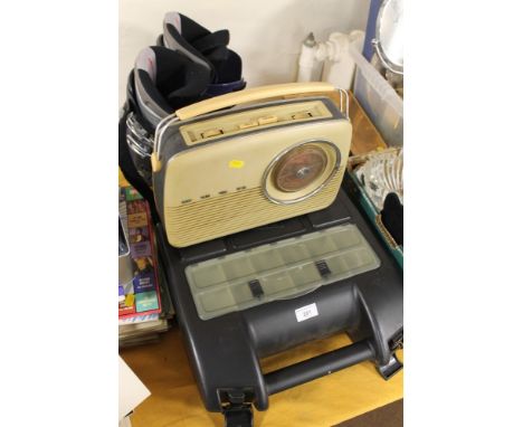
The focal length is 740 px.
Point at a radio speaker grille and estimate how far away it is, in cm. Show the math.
Pixel: (237, 214)
Endpoints: (165, 229), (335, 193)
Size in pixels = √((335 − 165)² + (229 − 193)²) = 174 px
True size ≈ 28.1 cm
Distance = focal length × true size ÷ size in pixels = 740 × 28.1 ÷ 174 = 119.5 cm
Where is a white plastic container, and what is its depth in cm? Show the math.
Pixel: (379, 101)
Endpoints: (351, 47), (401, 145)
Size in pixels = √((401 − 351)² + (145 − 47)²) = 110 px
True size ≈ 23.6 cm
Distance = focal length × true size ÷ size in pixels = 740 × 23.6 ÷ 110 = 158.8 cm
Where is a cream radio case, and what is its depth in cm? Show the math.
Pixel: (249, 161)
Endpoints: (155, 197), (348, 121)
Size in pixels = √((348 − 155)² + (197 − 121)²) = 207 px
True size ≈ 31.5 cm
Distance = focal length × true size ÷ size in pixels = 740 × 31.5 ÷ 207 = 112.6 cm
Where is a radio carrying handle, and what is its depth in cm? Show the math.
Pixel: (243, 100)
Endpoints: (158, 129), (345, 91)
Size in pixels = √((345 − 158)² + (129 − 91)²) = 191 px
True size ≈ 28.1 cm
Distance = focal length × true size ÷ size in pixels = 740 × 28.1 ÷ 191 = 108.9 cm
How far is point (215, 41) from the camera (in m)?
1.289
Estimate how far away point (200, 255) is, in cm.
124.9
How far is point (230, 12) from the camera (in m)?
1.511
